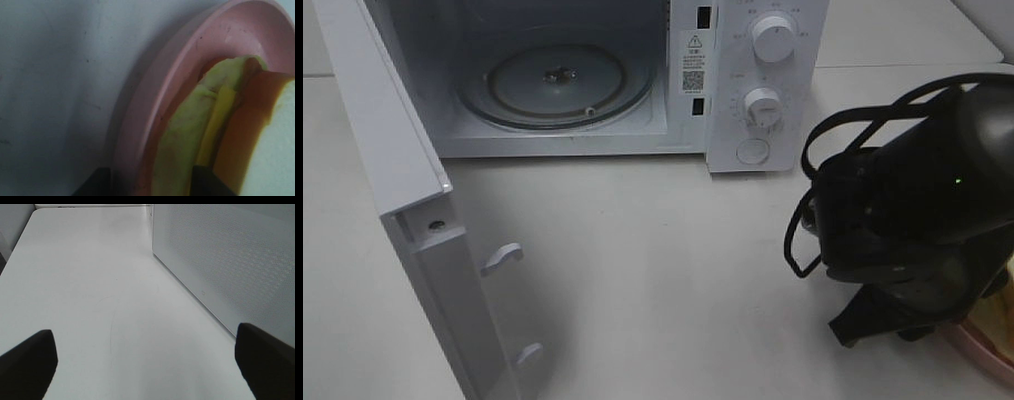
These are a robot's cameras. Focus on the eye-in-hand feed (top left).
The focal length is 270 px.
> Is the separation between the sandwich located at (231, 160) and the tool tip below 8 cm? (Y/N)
Y
